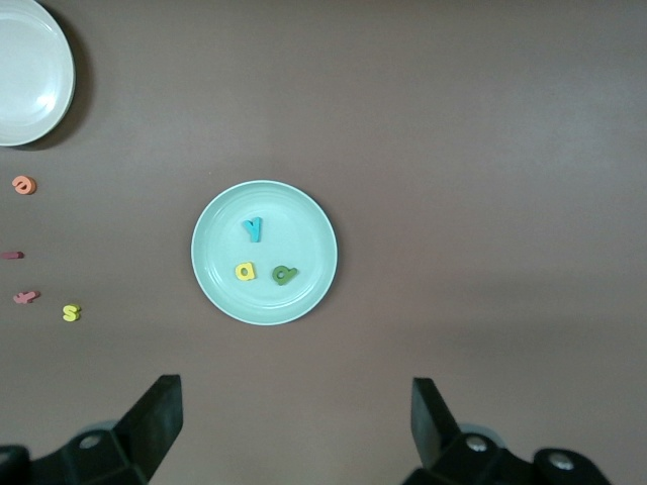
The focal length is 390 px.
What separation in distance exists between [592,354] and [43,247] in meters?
0.811

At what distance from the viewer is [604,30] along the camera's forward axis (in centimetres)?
50.2

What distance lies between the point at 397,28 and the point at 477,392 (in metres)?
0.521

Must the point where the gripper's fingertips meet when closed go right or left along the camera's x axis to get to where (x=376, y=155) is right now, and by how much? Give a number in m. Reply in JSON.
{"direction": "right", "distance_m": 0.079}

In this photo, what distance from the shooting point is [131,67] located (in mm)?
529

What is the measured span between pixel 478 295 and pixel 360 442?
282 mm

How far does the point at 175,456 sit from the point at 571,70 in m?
0.795

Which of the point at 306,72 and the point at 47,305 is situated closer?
the point at 306,72

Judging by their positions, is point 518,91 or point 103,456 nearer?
point 103,456

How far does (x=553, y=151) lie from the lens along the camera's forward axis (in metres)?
0.523

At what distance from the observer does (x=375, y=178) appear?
537 millimetres

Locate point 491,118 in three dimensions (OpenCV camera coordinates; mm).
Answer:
(222, -168, 521)

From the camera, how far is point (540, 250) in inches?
21.29

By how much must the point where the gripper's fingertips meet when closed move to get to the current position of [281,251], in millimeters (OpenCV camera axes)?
(-51, -50, 385)

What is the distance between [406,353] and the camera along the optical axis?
56.7 centimetres

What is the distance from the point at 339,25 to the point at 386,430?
57.8cm

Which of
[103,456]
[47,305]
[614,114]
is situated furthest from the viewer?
[47,305]

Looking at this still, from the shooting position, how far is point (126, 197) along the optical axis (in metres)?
0.552

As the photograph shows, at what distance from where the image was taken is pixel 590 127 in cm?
51.7

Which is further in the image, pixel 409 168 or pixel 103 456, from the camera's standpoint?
pixel 409 168

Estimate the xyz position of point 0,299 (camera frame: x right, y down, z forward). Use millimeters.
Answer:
(-486, 83, 579)

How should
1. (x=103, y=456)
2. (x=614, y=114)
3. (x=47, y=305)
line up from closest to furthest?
(x=103, y=456) < (x=614, y=114) < (x=47, y=305)

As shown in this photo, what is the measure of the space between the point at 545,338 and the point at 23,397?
0.789 meters

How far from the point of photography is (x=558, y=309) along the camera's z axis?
0.551m

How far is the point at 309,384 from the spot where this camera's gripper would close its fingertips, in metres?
0.441

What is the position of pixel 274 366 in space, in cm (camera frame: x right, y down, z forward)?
(-7.6, 18.1, 57.7)

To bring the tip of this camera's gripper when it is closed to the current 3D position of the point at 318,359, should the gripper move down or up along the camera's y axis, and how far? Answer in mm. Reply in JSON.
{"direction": "down", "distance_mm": 109}
